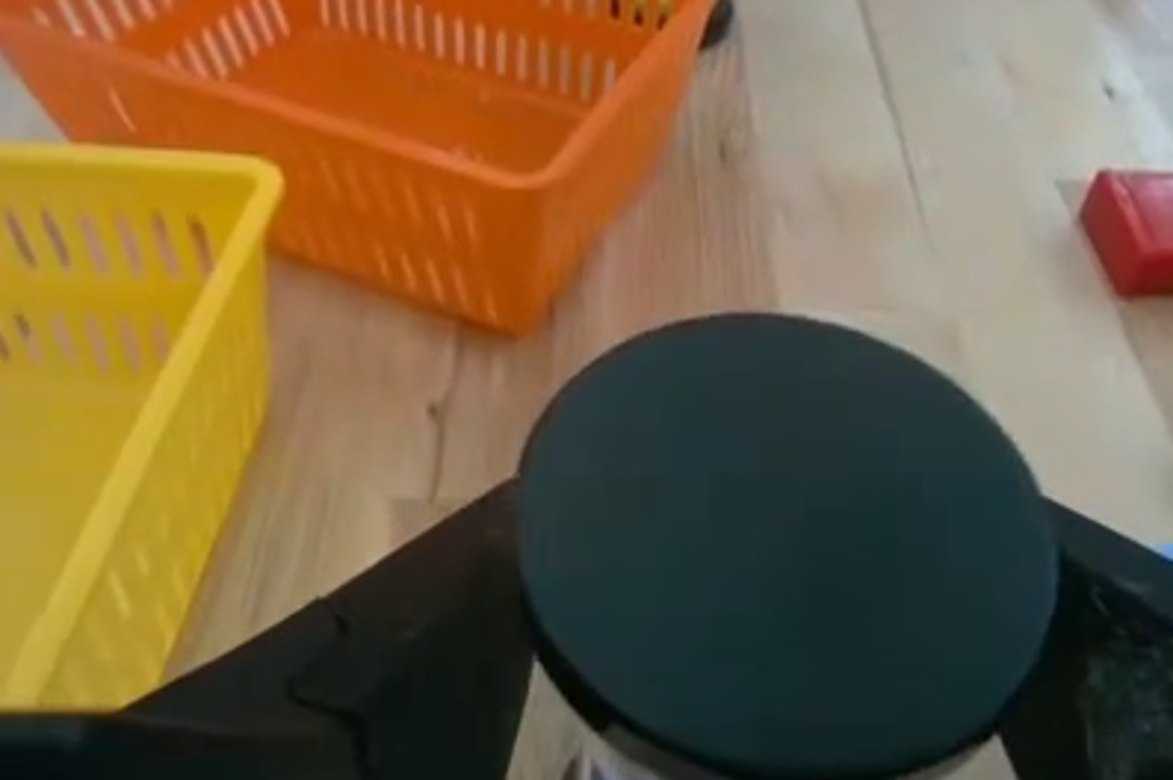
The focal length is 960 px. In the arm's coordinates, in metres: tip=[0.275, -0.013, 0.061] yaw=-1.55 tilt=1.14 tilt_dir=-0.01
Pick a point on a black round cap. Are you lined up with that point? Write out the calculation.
Black round cap: at (781, 521)
Where the gripper would land if lowered vertically: (756, 519)
Error right in the picture ~ -0.002 m
Error up in the picture ~ -0.020 m
Picture right, in the arm's axes = (cos(yaw), sin(yaw)) = (cos(-1.55), sin(-1.55)) = (0.021, -1.000)
Picture up, in the arm's axes = (-sin(yaw), cos(yaw)) = (1.000, 0.021)
Move = error right * picture right + error up * picture up = -0.002 * (0.021, -1.000) + (-0.020) * (1.000, 0.021) = (-0.020, 0.002) m
New position = tip + move = (0.275, -0.013) + (-0.020, 0.002) = (0.255, -0.011) m
Length of the move = sqrt((-0.020)**2 + 0.002**2) = 0.02010 m
Lined up (within 0.02 m)? 0.02010 >= 0.02, so no
